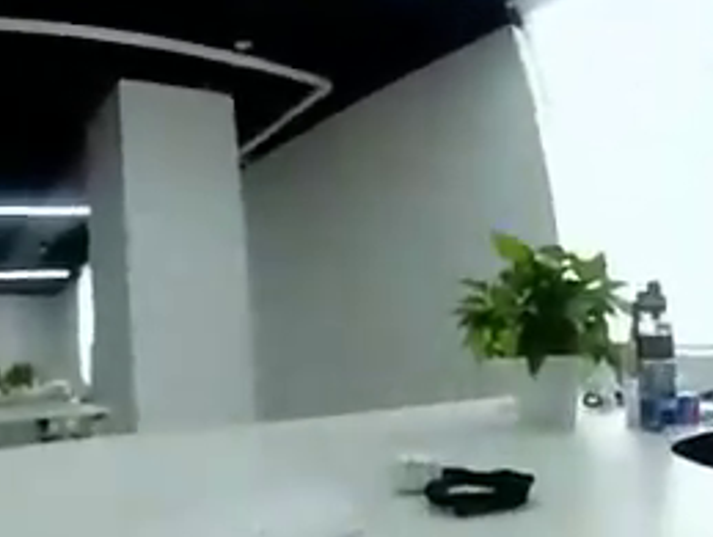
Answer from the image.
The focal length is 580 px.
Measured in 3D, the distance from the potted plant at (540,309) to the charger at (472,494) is sixty-six centimetres.
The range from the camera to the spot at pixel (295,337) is three hundred ninety-two centimetres.
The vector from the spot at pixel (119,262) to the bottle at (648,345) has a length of two hundred eighty-two centimetres.
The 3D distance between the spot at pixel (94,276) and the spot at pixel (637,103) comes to three hundred eleven centimetres.
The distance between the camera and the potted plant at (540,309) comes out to one hundred five centimetres.
